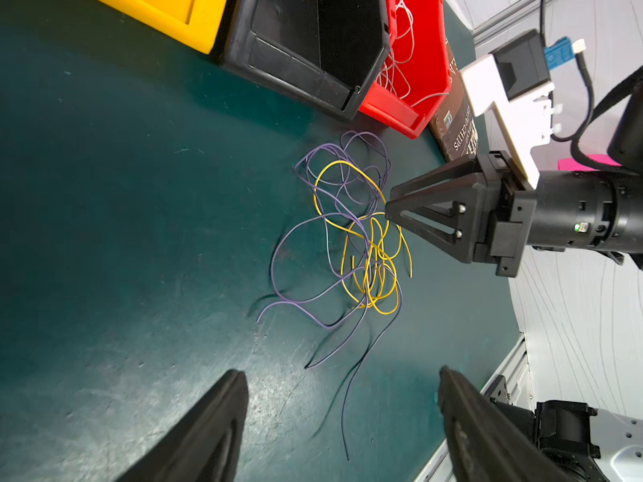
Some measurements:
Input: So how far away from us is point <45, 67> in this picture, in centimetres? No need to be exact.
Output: 14 cm
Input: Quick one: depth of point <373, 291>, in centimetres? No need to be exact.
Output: 29 cm
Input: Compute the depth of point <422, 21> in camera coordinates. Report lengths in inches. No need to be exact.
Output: 13 in
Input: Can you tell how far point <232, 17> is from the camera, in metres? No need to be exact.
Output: 0.16 m
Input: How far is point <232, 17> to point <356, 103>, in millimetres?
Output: 114 mm
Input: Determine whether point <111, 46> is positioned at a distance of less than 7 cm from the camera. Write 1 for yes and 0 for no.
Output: 0
